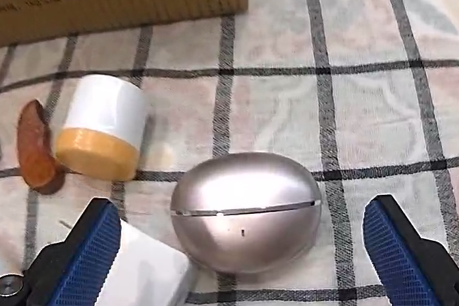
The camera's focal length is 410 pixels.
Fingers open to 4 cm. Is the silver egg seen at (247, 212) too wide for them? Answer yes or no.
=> Yes.
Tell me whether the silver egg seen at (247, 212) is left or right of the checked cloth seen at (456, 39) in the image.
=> left
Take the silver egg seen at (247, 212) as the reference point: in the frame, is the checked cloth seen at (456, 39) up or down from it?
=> up
